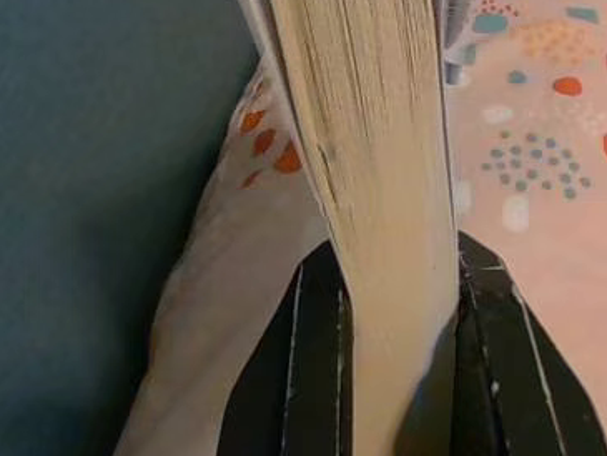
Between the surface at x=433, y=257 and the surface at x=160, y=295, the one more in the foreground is the surface at x=433, y=257.
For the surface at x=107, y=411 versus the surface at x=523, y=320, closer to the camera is the surface at x=523, y=320.
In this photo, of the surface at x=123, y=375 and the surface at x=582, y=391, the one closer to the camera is the surface at x=582, y=391.
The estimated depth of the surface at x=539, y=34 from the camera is 46 cm.
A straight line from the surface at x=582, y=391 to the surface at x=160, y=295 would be 38 cm long.
